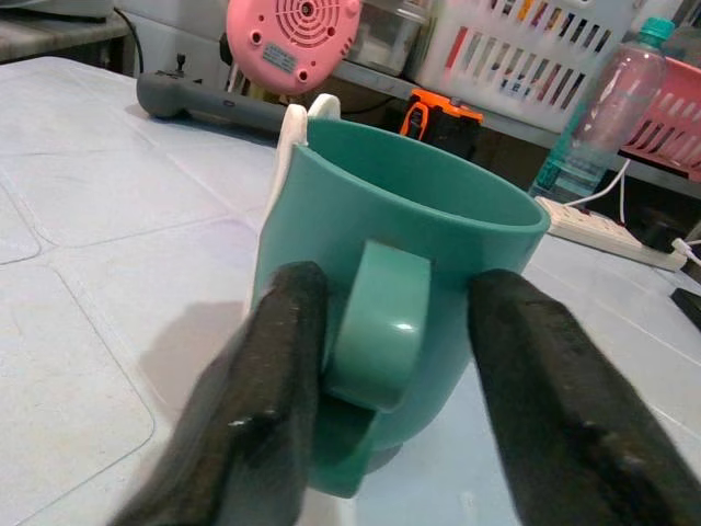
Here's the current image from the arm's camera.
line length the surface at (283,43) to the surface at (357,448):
46.5 cm
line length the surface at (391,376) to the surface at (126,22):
89.1 cm
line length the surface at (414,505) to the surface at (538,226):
9.4 cm
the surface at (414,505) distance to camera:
13.9 cm
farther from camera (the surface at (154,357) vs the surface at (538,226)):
The surface at (154,357)
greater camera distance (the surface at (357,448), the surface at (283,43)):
The surface at (283,43)
